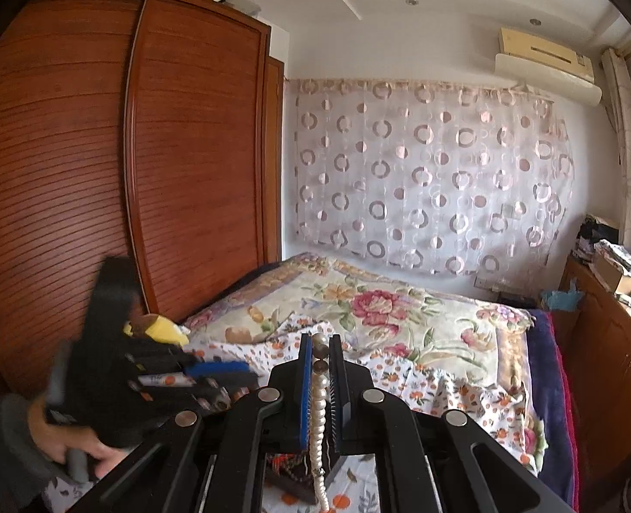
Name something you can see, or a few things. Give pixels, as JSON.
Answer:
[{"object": "pearl necklace", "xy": [318, 418]}]

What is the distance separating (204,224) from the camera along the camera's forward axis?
1075 millimetres

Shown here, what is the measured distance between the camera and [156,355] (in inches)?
7.29

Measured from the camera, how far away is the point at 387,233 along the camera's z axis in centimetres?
206.3

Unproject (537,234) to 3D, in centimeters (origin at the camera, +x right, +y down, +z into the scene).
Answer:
(160.8, -20.2, 143.7)

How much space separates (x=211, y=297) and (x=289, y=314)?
0.401 meters

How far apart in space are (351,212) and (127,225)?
5.572ft

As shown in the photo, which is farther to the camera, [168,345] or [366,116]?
[366,116]

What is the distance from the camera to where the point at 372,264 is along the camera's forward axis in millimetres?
2202

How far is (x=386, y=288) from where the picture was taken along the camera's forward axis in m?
1.313

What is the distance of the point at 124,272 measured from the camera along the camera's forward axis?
0.117 metres

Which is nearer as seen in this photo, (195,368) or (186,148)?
(195,368)

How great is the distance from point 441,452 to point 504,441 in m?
0.746

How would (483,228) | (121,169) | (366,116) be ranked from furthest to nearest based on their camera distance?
(366,116) → (483,228) → (121,169)

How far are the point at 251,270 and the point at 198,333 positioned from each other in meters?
0.633

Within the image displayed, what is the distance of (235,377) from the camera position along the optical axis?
7.81 inches

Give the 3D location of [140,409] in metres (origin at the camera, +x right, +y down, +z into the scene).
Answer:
(-0.108, 0.090, 0.116)

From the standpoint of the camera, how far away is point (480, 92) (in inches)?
54.00
